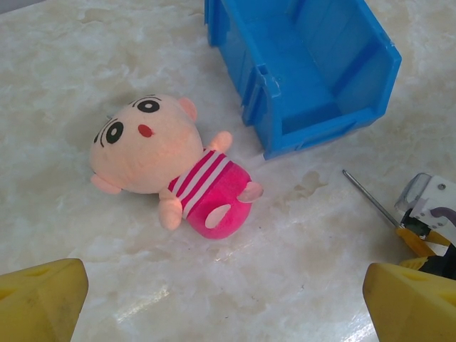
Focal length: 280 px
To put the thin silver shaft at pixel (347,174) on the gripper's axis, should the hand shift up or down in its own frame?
Move the gripper down.
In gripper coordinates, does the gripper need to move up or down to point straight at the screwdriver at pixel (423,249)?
It's down in the gripper's frame.
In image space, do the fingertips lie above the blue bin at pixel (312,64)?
No.
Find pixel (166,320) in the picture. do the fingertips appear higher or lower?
In the picture, the fingertips appear higher than pixel (166,320).
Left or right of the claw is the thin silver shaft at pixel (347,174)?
right
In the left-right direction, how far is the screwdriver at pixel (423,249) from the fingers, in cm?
Best guess: 23.8 cm right.
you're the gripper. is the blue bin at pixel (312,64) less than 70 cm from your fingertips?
Yes
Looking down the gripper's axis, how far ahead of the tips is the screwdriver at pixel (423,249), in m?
About 0.192 m along the axis.
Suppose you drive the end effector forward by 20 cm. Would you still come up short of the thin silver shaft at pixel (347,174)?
Yes
